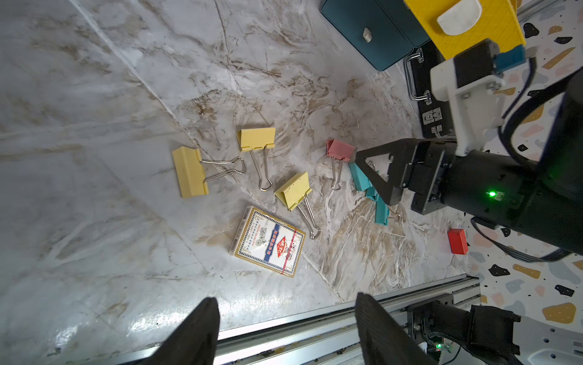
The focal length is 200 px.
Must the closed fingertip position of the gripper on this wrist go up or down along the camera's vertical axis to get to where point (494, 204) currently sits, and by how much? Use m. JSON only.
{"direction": "up", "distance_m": 0.039}

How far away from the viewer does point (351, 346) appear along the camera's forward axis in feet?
1.101

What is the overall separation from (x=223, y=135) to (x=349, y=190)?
0.231 meters

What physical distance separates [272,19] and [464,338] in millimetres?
638

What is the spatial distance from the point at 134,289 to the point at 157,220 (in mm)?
63

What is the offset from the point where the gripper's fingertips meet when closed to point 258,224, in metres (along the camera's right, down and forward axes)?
(-0.035, -0.010, 0.156)

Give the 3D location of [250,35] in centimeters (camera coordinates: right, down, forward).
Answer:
(-5.2, -20.7, 29.2)

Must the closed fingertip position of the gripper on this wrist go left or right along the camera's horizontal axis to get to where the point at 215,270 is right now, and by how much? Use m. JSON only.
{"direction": "left", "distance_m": 0.083}

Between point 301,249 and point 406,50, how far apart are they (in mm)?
414

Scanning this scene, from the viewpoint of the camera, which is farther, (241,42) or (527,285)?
(527,285)

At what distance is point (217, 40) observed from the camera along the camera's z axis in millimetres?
265

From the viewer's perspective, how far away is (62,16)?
189 mm

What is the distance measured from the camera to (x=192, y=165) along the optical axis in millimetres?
224

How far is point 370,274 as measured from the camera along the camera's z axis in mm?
377

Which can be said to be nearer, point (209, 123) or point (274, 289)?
point (209, 123)

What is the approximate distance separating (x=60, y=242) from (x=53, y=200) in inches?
1.35

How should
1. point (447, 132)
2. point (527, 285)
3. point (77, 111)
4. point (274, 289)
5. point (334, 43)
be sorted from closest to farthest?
1. point (77, 111)
2. point (274, 289)
3. point (334, 43)
4. point (447, 132)
5. point (527, 285)

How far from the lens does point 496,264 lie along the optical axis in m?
0.609

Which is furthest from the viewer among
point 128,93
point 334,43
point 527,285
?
point 527,285

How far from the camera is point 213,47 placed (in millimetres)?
262

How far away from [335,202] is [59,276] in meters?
0.330

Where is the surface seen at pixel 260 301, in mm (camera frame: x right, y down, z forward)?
(-34, 134, 262)

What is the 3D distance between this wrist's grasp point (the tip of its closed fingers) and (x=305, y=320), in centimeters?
24.1

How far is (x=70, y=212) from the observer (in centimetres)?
17.9

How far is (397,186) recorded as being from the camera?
0.691ft

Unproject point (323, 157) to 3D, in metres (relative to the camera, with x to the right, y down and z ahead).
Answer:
(0.060, -0.050, 0.344)

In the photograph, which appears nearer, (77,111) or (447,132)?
(77,111)
